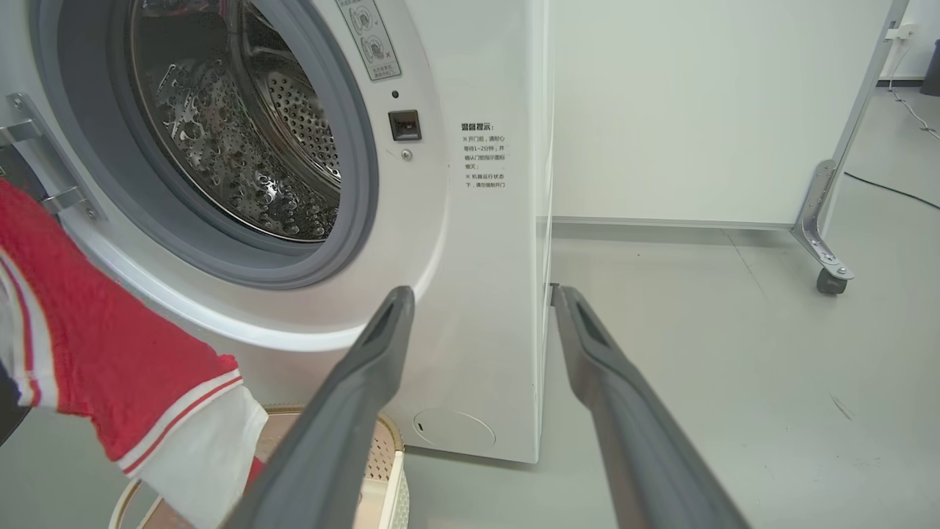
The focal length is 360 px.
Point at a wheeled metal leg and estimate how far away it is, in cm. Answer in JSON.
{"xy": [837, 274], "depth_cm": 65.3}
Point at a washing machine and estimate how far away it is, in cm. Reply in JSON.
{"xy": [285, 149], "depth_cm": 64.7}
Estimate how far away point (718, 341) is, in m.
0.626
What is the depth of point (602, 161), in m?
0.793
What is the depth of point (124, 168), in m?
0.347
